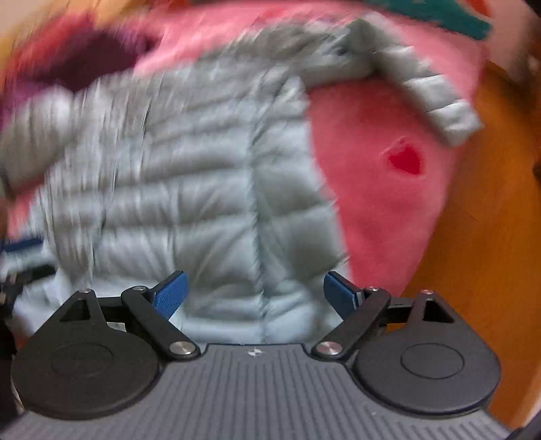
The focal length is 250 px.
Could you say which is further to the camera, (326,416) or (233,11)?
(233,11)

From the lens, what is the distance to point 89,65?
0.33m

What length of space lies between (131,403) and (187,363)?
1.9 cm

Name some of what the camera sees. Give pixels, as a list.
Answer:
- orange wooden floor [479,237]

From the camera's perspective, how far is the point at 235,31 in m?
0.37

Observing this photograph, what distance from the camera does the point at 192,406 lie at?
0.04 metres

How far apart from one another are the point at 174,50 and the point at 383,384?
22.14 inches

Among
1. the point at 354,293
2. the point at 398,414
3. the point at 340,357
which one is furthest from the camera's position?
the point at 354,293

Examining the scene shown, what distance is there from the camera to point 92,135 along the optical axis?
235mm

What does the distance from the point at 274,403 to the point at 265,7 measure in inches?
27.15

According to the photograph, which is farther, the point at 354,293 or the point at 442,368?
the point at 354,293

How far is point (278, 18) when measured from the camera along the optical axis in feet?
1.21

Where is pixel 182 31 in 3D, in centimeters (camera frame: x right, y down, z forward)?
(-21.6, -48.6, 46.9)

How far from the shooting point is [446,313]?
70 mm

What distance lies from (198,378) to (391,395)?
0.04m

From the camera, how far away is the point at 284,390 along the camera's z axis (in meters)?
0.05

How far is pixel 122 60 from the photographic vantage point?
0.35 m

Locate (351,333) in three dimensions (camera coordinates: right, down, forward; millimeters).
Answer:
(25, 33, 67)
